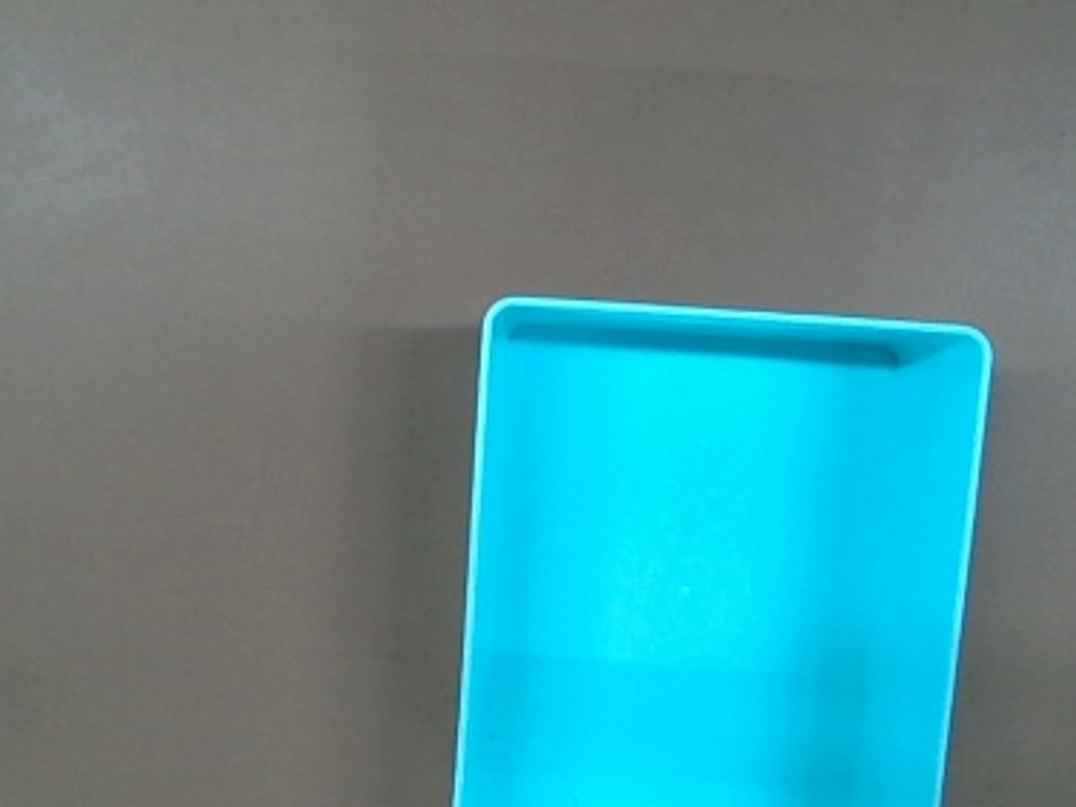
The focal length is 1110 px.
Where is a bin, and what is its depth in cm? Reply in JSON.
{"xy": [519, 625], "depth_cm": 64.2}
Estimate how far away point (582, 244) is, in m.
0.619
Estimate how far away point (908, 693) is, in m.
0.592
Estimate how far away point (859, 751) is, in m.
0.636
